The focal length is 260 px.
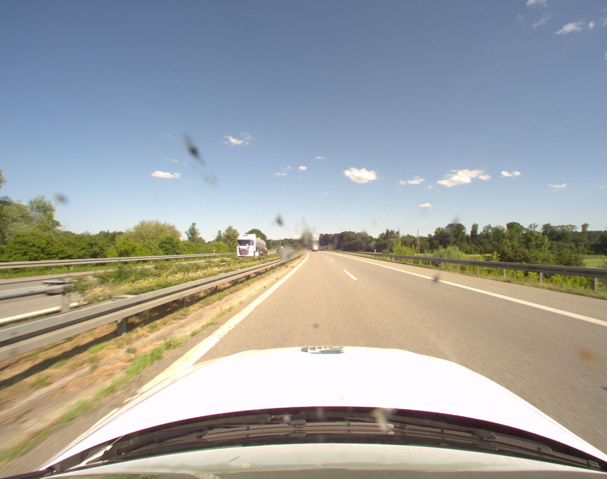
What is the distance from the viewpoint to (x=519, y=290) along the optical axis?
8.25m

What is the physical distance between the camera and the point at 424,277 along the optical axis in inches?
491

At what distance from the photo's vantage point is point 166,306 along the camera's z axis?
21.5ft

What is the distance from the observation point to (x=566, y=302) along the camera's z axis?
6.37m

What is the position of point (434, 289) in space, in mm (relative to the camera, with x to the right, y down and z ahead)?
(4588, 1731, 8825)

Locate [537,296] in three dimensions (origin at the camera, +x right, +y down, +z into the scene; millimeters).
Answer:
(6837, 1631, 7196)

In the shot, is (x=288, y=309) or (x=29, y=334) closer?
(x=29, y=334)

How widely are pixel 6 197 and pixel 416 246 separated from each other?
47245 mm

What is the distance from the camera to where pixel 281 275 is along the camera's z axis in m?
15.3

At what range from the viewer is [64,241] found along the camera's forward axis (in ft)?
69.8

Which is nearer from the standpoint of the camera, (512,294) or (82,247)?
(512,294)

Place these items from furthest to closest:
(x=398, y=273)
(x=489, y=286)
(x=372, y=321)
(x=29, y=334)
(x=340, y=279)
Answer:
(x=398, y=273) > (x=340, y=279) > (x=489, y=286) > (x=372, y=321) > (x=29, y=334)

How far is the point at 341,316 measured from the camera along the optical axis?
579 cm

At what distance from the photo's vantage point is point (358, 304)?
22.3ft

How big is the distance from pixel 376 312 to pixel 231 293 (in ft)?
17.2

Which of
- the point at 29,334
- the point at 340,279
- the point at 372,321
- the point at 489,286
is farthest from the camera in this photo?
the point at 340,279

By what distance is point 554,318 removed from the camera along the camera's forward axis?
4946mm

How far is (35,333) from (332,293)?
22.4 ft

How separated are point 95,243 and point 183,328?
77.9 feet

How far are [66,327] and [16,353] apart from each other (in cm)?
53

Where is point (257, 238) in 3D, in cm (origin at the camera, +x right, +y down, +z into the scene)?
(-759, -16, 4433)

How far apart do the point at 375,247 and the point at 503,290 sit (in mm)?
30228

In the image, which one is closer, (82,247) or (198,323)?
(198,323)
